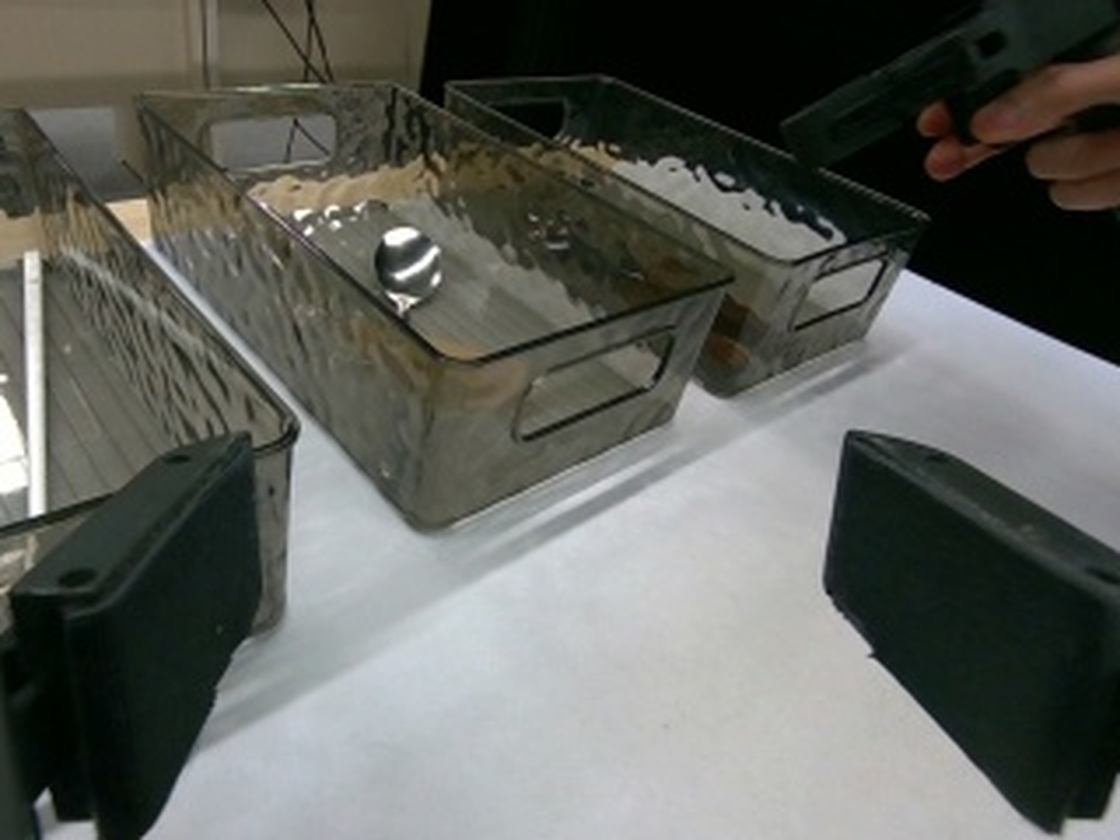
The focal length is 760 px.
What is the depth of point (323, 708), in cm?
21.7
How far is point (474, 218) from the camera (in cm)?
43.2
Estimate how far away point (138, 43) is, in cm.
146.6
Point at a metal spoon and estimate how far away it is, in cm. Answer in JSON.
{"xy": [411, 264], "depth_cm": 39.2}
